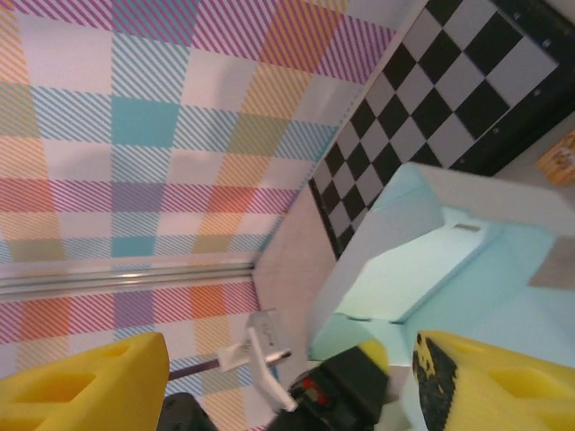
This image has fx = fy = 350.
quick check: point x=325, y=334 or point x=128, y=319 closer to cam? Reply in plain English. Between point x=325, y=334 and point x=128, y=319, the one that comes first in depth is point x=325, y=334.
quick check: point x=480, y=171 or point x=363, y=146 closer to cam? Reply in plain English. Between point x=480, y=171 and point x=363, y=146, the one that comes first in depth is point x=480, y=171.
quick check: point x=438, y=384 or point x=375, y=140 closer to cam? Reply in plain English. Between point x=438, y=384 and point x=375, y=140, the one that comes first in depth is point x=438, y=384.
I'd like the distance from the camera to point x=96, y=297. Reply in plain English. Point x=96, y=297 sits 81.0 cm from the camera.
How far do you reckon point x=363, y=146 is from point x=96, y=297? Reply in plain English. Between point x=363, y=146 and point x=96, y=297, the distance is 69.7 cm.
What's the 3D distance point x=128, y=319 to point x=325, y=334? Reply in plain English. The real-world distance between point x=128, y=319 and point x=325, y=334 is approximately 66.4 cm.
